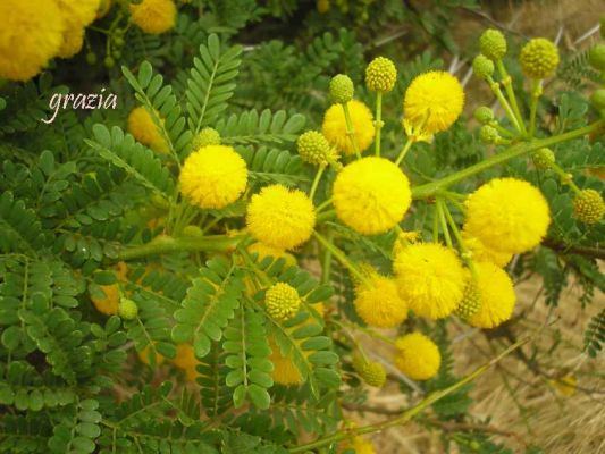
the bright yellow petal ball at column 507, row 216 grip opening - 1.2 cm.
